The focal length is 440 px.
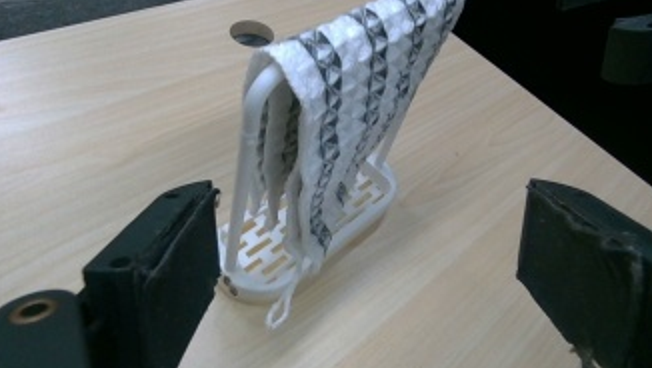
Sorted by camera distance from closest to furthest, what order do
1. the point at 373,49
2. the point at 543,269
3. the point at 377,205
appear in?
the point at 543,269
the point at 373,49
the point at 377,205

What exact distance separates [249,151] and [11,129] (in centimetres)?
27.6

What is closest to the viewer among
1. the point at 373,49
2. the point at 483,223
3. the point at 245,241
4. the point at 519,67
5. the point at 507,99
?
the point at 373,49

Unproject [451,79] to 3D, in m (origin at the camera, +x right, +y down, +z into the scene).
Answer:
(0.150, -0.126, 0.514)

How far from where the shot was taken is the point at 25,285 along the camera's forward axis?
0.281m

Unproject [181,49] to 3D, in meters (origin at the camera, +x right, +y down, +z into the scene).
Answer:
(-0.149, -0.139, 0.447)

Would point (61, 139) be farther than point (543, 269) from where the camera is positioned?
Yes

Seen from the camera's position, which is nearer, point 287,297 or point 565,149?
point 287,297

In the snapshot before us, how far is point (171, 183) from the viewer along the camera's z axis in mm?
349

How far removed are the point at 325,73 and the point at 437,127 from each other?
31.2 cm

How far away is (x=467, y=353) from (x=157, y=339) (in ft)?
0.968

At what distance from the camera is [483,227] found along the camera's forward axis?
39.0cm

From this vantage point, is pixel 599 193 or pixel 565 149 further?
pixel 565 149

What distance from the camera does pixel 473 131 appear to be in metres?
0.466

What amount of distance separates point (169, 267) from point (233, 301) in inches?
9.53

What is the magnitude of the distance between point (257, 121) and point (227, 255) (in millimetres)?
128

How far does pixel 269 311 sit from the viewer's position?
304mm

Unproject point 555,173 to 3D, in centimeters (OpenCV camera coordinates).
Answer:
(24.3, -1.2, 45.3)

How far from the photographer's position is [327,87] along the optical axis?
172 millimetres

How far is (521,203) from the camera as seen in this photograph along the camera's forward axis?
0.418 meters

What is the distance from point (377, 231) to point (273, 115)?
198mm

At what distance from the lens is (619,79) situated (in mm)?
157

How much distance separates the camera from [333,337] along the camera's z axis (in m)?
0.303
